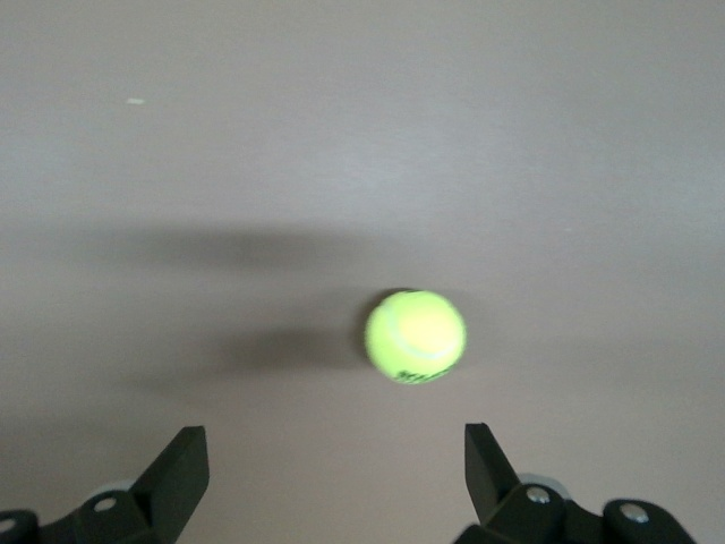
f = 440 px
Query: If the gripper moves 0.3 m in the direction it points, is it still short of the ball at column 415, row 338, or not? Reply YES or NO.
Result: NO
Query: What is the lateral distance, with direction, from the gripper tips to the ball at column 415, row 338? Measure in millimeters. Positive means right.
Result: 46
